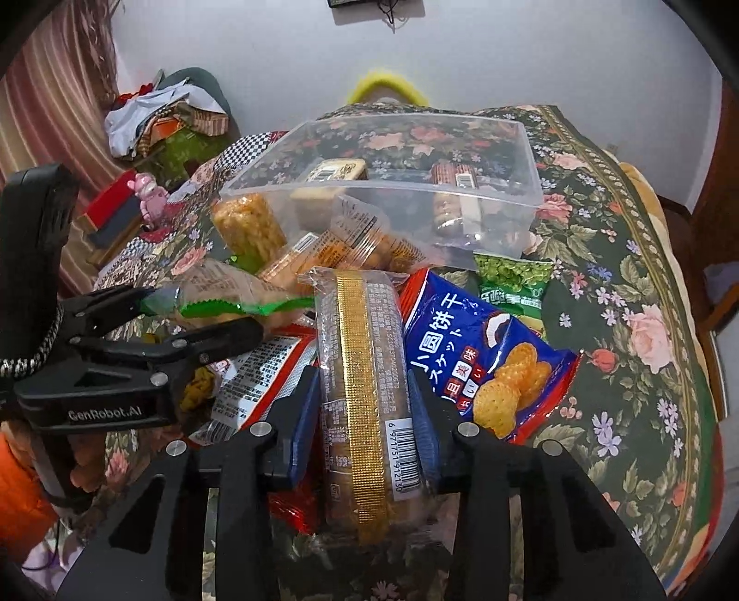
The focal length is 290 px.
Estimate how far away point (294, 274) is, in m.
0.197
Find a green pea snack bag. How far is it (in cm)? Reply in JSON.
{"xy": [514, 285], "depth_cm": 15.5}
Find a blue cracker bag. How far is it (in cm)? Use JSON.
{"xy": [460, 339], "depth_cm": 12.3}
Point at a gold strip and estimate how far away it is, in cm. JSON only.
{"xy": [355, 334], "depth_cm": 11.2}
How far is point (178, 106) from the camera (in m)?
0.959
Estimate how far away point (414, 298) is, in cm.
14.4
